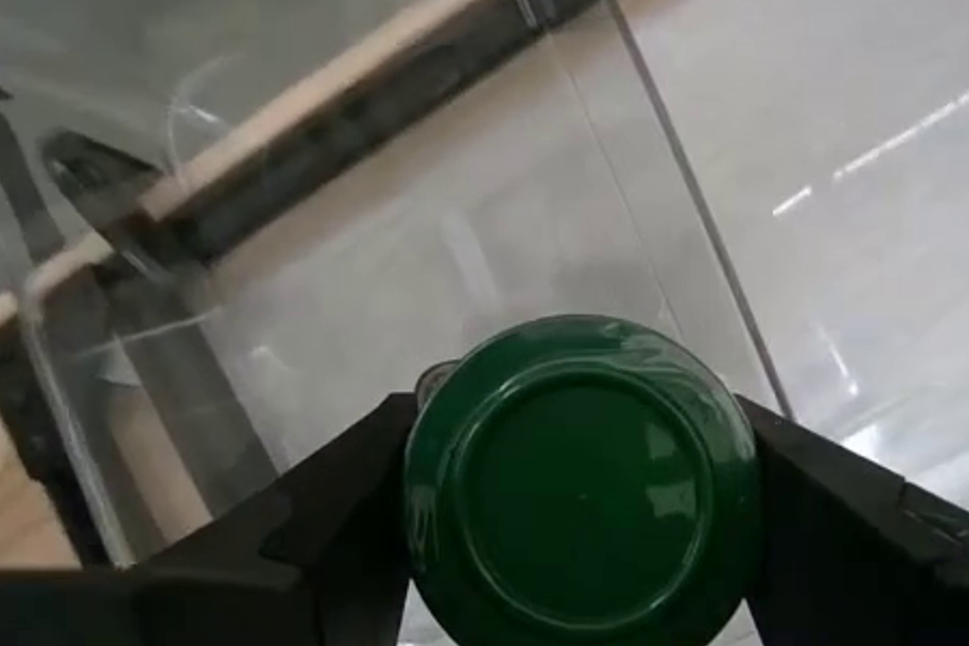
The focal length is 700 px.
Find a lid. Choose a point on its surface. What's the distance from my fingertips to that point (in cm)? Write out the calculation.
Where the fingertips would meet: pixel (570, 424), depth ≈ 11.0 cm
Lid: pixel (582, 470), depth ≈ 7.9 cm
Ahead = object depth − fingertip depth = 7.9 − 11.0 = -3.1 cm
Right of the fingertips ≈ -0.1 cm
Down from the fingertips ≈ 0.0 cm
Total distance = √(ahead² + right² + down²) = √((-3.1)² + (-0.1)² + 0.0²) = 3.1 cm
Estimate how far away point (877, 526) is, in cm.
6.5
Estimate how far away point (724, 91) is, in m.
0.25
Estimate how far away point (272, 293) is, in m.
0.28
